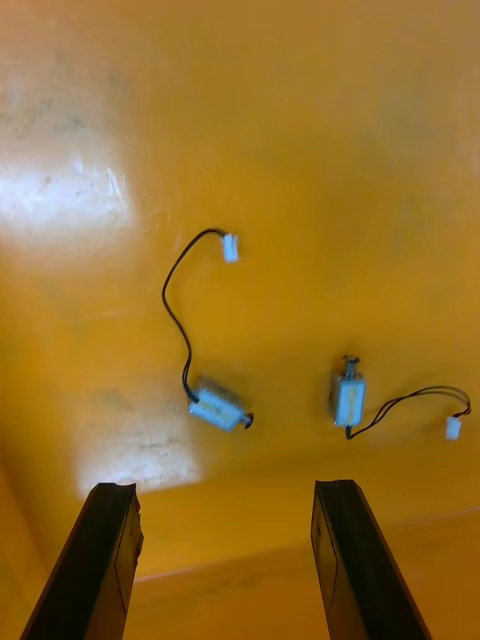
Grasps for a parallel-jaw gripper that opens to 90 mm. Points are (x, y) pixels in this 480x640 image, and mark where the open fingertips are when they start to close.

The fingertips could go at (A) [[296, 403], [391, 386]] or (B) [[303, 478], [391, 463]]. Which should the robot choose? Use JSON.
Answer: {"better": "A", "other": "misses"}

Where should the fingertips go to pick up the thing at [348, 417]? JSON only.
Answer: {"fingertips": [[304, 396], [383, 392]]}

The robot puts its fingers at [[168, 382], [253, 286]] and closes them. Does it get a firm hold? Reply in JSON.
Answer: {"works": false, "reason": "slips"}

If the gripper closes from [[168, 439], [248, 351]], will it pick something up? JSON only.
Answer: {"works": true}

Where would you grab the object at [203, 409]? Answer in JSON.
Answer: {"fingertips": [[192, 433], [240, 370]]}

